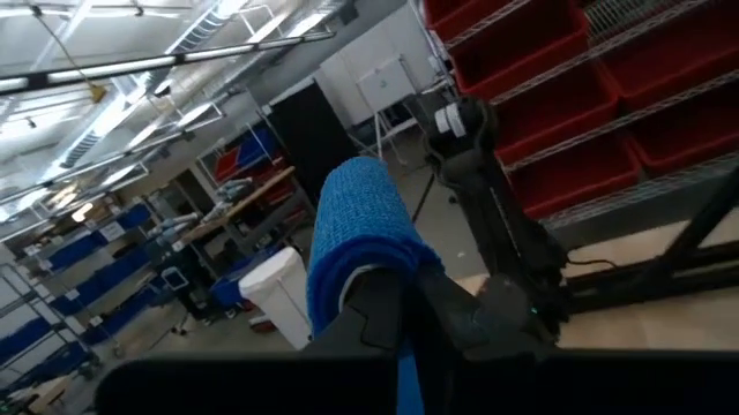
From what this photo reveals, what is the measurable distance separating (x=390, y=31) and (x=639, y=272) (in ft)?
15.368

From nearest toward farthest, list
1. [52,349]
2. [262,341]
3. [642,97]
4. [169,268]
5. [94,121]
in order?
1. [642,97]
2. [262,341]
3. [169,268]
4. [52,349]
5. [94,121]

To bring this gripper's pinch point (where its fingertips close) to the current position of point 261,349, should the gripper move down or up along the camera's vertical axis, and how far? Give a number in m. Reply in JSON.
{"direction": "down", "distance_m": 1.052}

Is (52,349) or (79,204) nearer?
(52,349)

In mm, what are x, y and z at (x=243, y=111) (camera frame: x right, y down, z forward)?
(-1965, -1518, 5680)

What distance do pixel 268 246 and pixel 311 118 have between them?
70.45 inches

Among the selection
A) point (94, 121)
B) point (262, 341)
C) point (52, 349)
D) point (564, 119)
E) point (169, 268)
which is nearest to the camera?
point (564, 119)

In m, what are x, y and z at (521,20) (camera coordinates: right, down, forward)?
(0.657, -0.839, 1.630)

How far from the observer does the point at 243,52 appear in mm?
4146

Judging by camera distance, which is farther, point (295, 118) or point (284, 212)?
point (295, 118)

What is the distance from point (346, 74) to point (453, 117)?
482.6 cm

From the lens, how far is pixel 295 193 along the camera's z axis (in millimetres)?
4184

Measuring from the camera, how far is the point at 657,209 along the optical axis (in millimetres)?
1664

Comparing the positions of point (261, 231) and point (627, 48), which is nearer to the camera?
point (627, 48)

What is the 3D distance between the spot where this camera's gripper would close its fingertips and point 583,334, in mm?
582

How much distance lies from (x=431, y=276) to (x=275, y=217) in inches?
154.99

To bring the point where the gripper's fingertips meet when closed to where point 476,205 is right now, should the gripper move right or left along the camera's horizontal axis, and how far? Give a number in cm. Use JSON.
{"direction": "right", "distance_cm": 10.8}

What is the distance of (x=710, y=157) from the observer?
1516 millimetres

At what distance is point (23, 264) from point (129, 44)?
2747mm

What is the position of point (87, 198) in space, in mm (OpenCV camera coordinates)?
(-3865, -161, 5017)

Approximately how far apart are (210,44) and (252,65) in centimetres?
100.5

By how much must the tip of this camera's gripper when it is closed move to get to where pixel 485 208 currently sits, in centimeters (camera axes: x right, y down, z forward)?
(11.9, -2.2, 31.5)

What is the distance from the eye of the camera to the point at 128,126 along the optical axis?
5.229 m

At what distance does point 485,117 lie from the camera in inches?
17.61

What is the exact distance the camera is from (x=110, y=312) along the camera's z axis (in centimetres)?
451.2

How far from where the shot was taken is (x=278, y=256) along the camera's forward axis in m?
2.596

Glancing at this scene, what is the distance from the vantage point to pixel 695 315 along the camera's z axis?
1.644 feet
